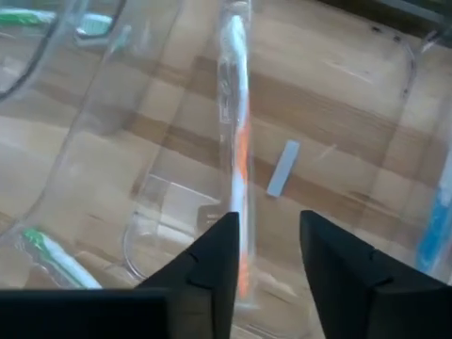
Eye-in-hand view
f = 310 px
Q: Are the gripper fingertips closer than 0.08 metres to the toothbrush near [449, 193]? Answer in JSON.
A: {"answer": false}
